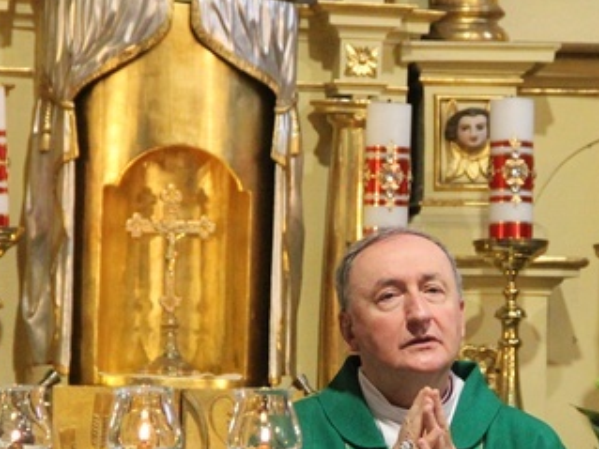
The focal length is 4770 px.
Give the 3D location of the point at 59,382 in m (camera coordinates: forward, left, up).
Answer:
(13.68, 0.69, -0.45)

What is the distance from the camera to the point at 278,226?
13.9 metres

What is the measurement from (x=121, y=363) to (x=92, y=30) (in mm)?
967

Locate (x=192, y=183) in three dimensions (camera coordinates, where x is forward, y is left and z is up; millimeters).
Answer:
(13941, 312, 121)

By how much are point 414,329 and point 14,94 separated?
6189 mm

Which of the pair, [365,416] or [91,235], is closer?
[365,416]

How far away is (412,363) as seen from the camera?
8501mm

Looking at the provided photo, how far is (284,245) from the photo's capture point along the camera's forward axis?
13.9 metres

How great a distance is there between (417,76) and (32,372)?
174 cm

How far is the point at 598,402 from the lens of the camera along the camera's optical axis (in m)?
14.7

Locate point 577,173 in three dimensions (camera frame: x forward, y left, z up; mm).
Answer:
(15219, -887, 162)

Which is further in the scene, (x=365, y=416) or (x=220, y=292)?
(x=220, y=292)

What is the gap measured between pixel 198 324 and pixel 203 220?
31 cm

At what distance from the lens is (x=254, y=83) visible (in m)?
13.9

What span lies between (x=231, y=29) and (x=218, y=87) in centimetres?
19

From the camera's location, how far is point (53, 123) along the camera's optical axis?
13807 millimetres

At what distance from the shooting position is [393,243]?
8.67 m

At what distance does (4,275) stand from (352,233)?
1.07 meters

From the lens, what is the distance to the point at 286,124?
13937 mm

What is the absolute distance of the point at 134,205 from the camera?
13904 millimetres
